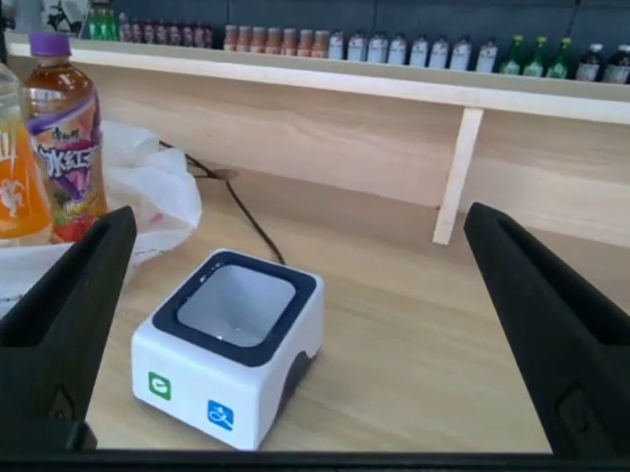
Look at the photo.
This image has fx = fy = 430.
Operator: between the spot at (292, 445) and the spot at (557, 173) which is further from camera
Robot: That would be the spot at (557, 173).
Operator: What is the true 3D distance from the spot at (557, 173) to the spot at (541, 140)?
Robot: About 2 in.
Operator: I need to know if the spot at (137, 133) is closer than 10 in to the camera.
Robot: nope
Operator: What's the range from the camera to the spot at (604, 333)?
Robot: About 3 in from the camera.
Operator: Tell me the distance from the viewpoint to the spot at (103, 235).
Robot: The spot at (103, 235) sits about 4 in away.
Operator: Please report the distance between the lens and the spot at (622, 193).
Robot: 20 in.
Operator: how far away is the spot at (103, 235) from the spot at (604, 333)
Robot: approx 4 in
